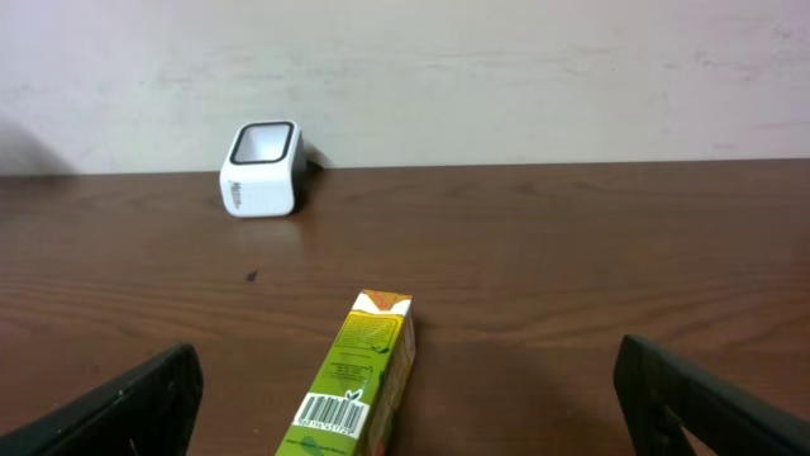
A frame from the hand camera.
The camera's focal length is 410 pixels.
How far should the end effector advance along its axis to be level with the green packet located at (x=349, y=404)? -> Roughly 0.080 m.
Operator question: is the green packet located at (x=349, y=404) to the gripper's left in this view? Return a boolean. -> True
